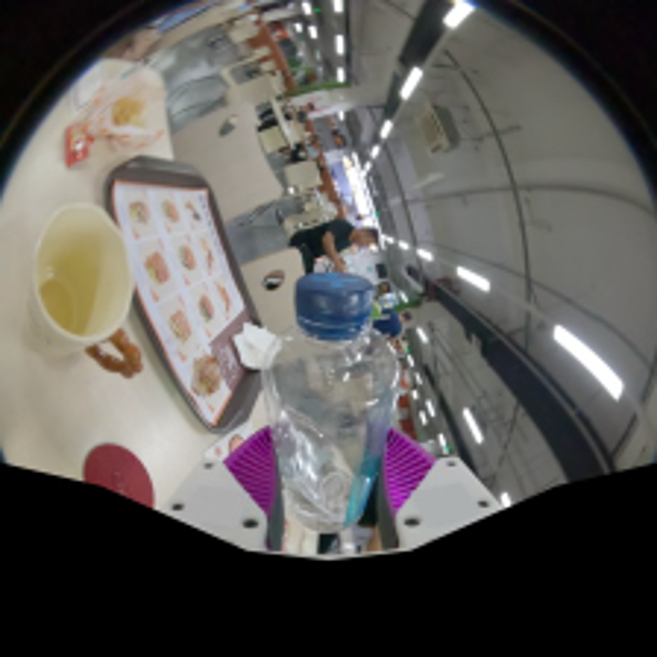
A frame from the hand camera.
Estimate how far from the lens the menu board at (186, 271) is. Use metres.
0.337 metres
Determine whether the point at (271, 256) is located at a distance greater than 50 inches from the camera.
no
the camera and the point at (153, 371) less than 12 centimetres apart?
no
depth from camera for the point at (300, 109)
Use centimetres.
345.4 centimetres
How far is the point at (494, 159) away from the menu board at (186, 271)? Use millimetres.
3951 millimetres
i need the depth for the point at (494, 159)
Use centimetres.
238.7 centimetres
